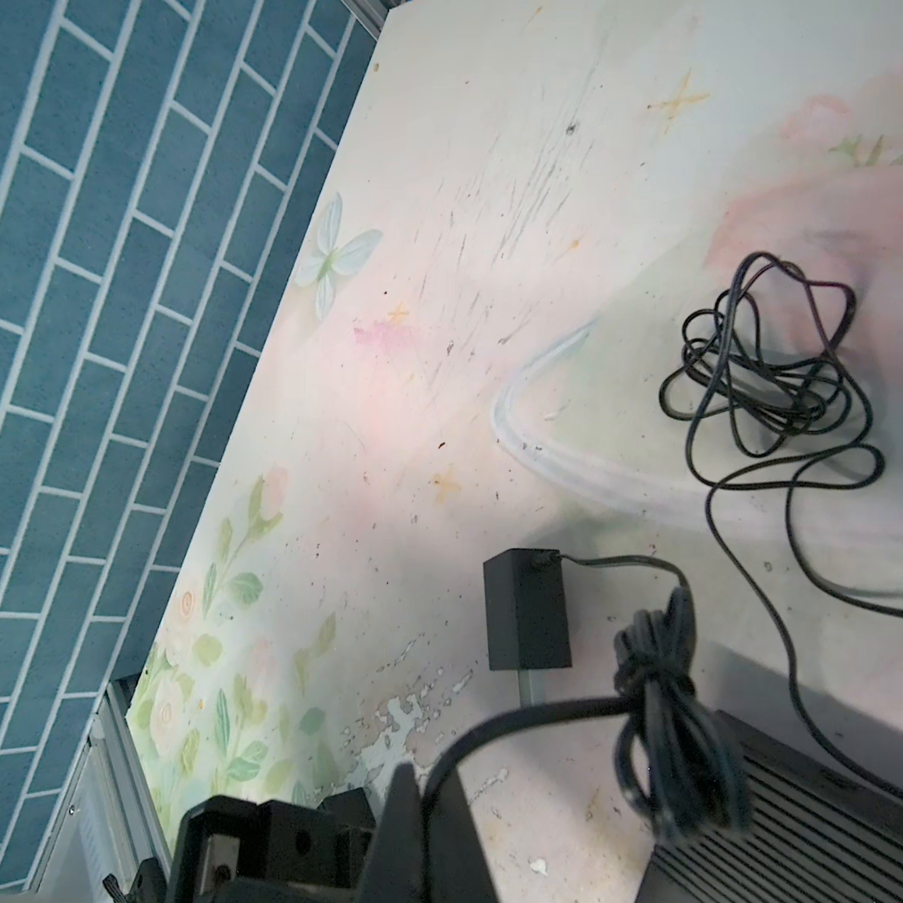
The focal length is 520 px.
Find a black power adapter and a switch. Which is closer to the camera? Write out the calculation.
Black power adapter: at (525, 606), depth ≈ 23.8 cm
Switch: at (793, 841), depth ≈ 15.8 cm
Depths: 15.8 < 23.8
Closer: switch
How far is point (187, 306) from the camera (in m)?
0.517
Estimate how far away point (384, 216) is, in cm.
42.2
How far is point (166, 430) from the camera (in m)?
0.546
